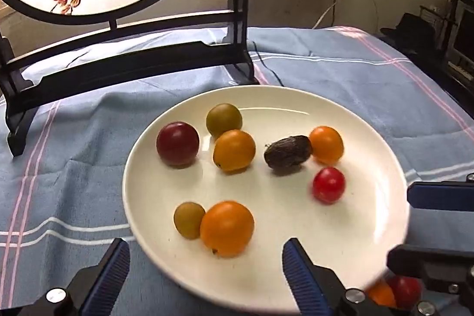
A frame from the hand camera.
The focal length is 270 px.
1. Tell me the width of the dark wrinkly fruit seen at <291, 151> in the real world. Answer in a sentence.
The dark wrinkly fruit seen at <291, 151> is approximately 2.7 cm in width.
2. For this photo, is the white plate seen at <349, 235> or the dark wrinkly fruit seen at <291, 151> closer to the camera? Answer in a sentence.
Measured from the camera, the closer of the white plate seen at <349, 235> and the dark wrinkly fruit seen at <291, 151> is the white plate.
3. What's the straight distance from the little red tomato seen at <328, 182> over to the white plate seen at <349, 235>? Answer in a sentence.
Measured in 3D, the distance from the little red tomato seen at <328, 182> to the white plate seen at <349, 235> is 4.8 cm.
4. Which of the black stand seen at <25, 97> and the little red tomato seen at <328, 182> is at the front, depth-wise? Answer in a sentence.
The black stand seen at <25, 97> and the little red tomato seen at <328, 182> differ in depth, and the closer of them is the little red tomato.
